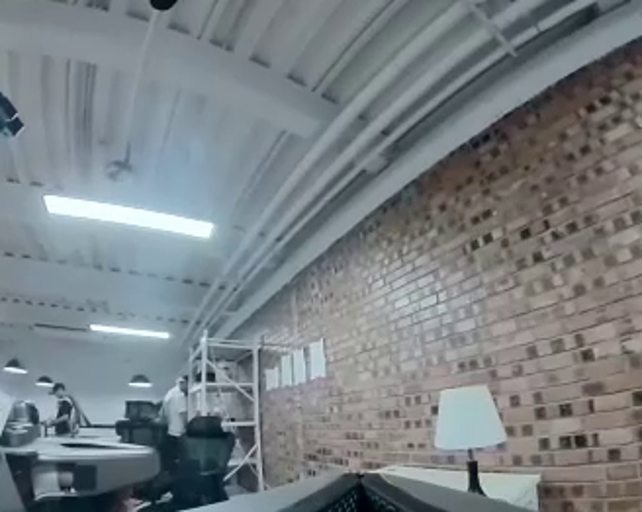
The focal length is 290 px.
- lens-to-point (603, 292) distance: 0.76 m.
- farther of point (139, 278) and point (241, 260): Point (139, 278).
- sensor-to-point (535, 421) distance: 0.81 m.
- farther item, point (271, 221) vs point (312, 360): Point (271, 221).
